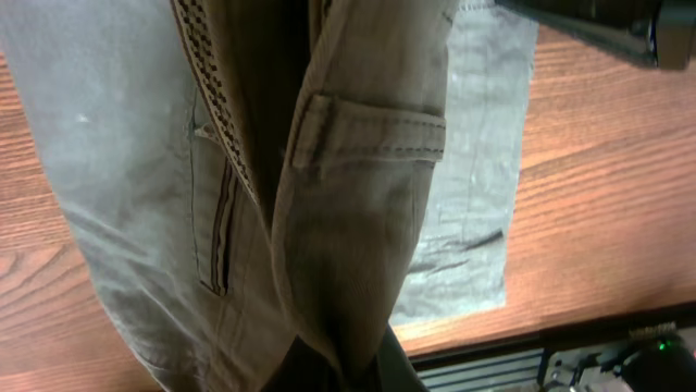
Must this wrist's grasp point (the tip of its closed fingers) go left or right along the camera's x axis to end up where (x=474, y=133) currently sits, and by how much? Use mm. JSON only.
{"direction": "right", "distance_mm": 82}

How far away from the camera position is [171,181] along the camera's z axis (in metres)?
0.225

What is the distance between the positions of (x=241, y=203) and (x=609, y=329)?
0.369 meters

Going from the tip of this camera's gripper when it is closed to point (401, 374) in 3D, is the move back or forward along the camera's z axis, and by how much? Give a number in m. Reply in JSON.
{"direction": "back", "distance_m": 0.036}

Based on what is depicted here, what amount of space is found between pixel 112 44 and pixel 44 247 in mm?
158

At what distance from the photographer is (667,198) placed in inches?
10.96

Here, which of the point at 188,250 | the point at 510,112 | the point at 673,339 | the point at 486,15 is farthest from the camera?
the point at 673,339

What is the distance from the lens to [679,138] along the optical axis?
0.249m

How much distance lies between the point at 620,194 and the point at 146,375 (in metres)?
0.439

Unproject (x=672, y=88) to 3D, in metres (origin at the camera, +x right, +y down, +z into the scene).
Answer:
(0.211, -0.070, 0.228)

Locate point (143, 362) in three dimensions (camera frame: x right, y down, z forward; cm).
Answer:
(-17.6, 14.1, 29.9)

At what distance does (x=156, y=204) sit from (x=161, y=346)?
0.140 metres

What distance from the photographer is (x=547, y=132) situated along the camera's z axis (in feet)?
0.774

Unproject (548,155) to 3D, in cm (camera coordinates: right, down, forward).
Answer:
(13.9, -2.9, 24.5)

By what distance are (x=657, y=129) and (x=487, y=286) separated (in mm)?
170

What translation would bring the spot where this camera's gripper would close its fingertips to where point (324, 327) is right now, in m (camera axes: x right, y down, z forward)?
(-0.005, -0.005, -0.017)

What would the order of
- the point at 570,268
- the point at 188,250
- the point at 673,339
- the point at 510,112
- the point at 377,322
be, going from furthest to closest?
1. the point at 673,339
2. the point at 570,268
3. the point at 188,250
4. the point at 510,112
5. the point at 377,322

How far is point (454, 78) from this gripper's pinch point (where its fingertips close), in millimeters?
165

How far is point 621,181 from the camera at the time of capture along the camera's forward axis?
0.264m

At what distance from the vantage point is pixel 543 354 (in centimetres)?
35.2

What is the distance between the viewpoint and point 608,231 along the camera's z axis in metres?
0.291

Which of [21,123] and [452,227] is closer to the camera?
[21,123]

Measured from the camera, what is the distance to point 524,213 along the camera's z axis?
10.70 inches

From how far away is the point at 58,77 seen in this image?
18.7 centimetres

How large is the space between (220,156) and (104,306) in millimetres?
166

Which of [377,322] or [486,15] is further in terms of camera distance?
[486,15]
